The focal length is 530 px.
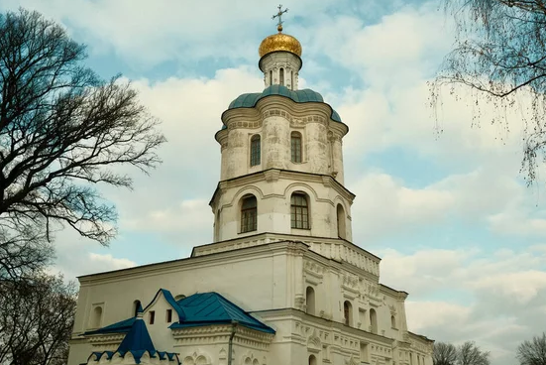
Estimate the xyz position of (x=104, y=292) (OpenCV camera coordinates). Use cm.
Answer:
(-813, 528, 2571)

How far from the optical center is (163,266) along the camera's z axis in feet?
79.1

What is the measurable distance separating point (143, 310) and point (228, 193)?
712 cm

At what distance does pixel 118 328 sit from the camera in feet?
73.1

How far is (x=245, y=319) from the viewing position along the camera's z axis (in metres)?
19.3

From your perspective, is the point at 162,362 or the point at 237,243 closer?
the point at 162,362

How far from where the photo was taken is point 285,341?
19570mm

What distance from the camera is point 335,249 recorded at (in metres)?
23.6

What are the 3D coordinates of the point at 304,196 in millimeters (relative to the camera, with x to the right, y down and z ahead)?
(1484, 671, 24784)

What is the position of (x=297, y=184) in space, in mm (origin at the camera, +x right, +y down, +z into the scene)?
(1155, 115, 24677)

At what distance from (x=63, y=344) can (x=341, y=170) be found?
2603cm

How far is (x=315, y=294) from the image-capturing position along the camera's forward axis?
22.2 meters

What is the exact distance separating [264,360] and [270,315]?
5.43 feet

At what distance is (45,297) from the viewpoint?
34073mm

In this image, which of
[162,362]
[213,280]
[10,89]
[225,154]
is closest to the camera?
[10,89]

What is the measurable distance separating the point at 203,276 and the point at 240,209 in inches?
150

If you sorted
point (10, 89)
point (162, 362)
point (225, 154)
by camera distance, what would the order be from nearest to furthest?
point (10, 89) < point (162, 362) < point (225, 154)

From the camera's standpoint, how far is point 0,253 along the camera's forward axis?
14464mm

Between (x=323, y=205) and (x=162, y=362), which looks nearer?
(x=162, y=362)

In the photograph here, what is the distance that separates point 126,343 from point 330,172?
12991mm

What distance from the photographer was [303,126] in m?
26.7

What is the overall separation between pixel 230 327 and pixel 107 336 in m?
6.95

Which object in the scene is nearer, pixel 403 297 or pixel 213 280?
pixel 213 280
